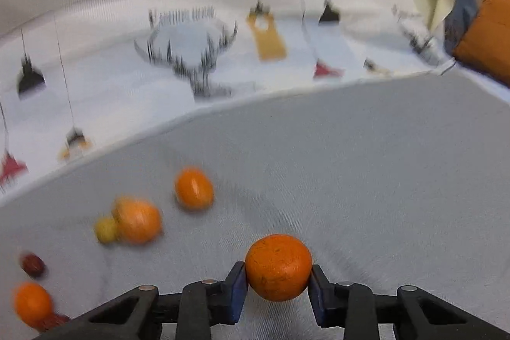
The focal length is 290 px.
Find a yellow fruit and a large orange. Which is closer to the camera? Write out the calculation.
Yellow fruit: at (106, 226), depth ~ 22.3 cm
Large orange: at (277, 263), depth ~ 12.5 cm
Compare the depths: 12.5 < 22.3
Answer: large orange
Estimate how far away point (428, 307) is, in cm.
7.8
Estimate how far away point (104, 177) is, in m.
0.295
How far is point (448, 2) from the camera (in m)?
0.672
